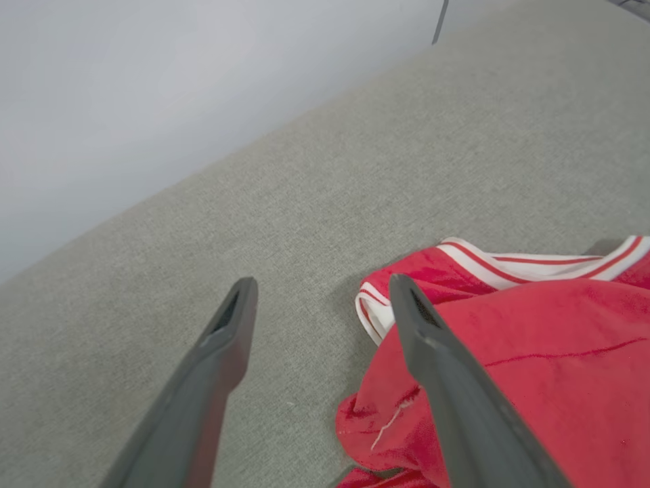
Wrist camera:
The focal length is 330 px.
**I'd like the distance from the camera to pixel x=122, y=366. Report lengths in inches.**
About 9.0 inches.

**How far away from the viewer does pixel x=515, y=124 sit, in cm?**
About 34.6 centimetres.

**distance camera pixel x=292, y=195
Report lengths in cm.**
About 30.0 centimetres.

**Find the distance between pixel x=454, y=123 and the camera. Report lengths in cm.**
About 34.6 centimetres.

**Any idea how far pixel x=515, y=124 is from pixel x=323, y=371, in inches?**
About 12.5 inches.

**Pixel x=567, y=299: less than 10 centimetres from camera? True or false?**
False.

